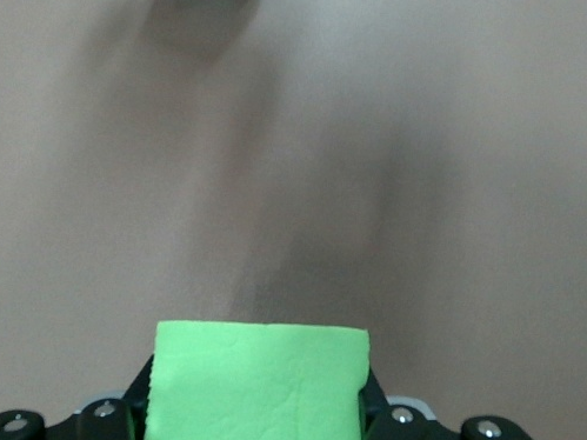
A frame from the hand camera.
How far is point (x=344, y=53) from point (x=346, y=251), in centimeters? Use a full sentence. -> The 3D distance between point (x=344, y=53) and point (x=346, y=251) comes to 14.2 centimeters.
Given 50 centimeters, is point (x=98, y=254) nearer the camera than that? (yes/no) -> yes
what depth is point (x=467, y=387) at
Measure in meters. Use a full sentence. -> The distance between the lens and point (x=467, y=387) is 0.223 meters.
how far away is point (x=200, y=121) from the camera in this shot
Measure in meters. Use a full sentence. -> Point (x=200, y=121) appears at a camera distance of 0.284 meters.
